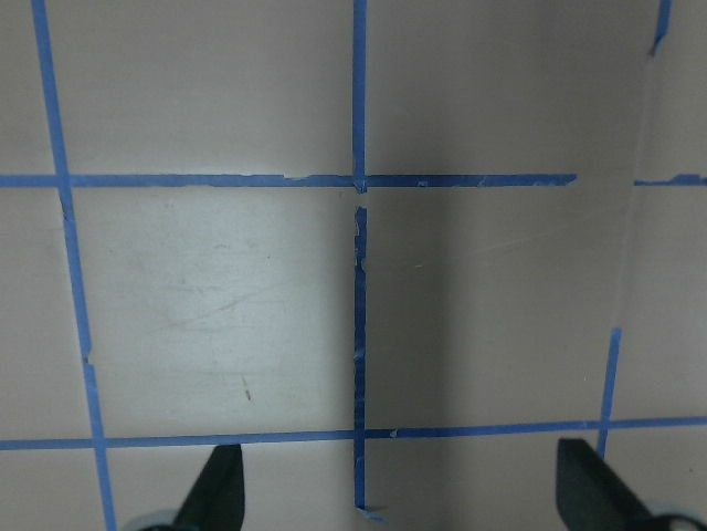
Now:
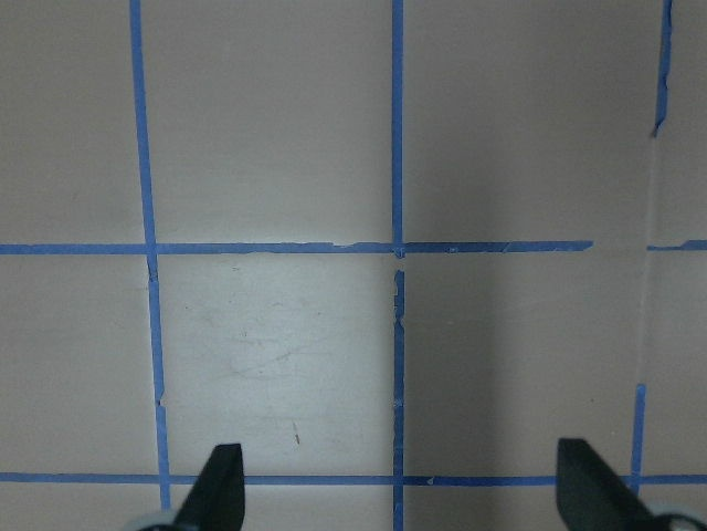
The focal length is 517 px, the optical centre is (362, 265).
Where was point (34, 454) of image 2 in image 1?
out of view
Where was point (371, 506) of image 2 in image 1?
[330, 461]
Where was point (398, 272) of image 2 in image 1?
[359, 209]
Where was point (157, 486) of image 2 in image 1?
[91, 450]
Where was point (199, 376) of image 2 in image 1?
[132, 329]
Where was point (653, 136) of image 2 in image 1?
[651, 54]
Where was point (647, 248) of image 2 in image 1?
[634, 183]
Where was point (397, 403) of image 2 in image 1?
[358, 353]
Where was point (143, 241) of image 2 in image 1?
[52, 172]
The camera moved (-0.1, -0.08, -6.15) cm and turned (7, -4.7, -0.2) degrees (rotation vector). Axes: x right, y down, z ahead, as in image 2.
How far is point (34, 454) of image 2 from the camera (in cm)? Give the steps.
Same point in image 1: out of view, so can't triangulate
Depth by eye ~ 53.2 cm
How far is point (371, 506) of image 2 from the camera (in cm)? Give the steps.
Same point in image 1: (330, 461)
Lens distortion: small
With the camera's turn undone = (330, 461) rotated by (-7, 4.7, 0.2) degrees = (371, 537)
Shift in y = 537 - 506 = 31 px
Pixels from centre = 537 - 265 = 272 px
Depth = (focal length * move down - pixels from centre * move ahead) / shift = (517 * (-0.08) - 272 * (-6.15)) / 31 = (-41.36 - (-1672.8)) / 31 = 1631.44 / 31 = 52.6 cm
